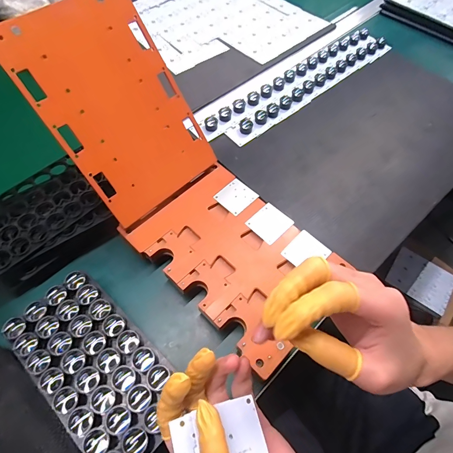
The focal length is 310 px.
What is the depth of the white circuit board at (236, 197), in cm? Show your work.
Endpoints: (223, 207), (248, 186)
Physical size ≈ 4.4 cm
Apparent size = √((248 − 223)² + (207 − 186)²) = 33 px
Distance = focal length × physical size / apparent size = 310 × 4.4 / 33 = 41.3 cm
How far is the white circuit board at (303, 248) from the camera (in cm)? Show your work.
Endpoints: (297, 234), (326, 258)
Physical size ≈ 4.6 cm
Apparent size = √((326 − 297)² + (258 − 234)²) = 38 px
Distance = focal length × physical size / apparent size = 310 × 4.6 / 38 = 37.5 cm
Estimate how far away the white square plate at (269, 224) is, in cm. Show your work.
Endpoints: (256, 234), (281, 211)
Physical size ≈ 4.4 cm
Apparent size = √((281 − 256)² + (234 − 211)²) = 34 px
Distance = focal length × physical size / apparent size = 310 × 4.4 / 34 = 40.1 cm
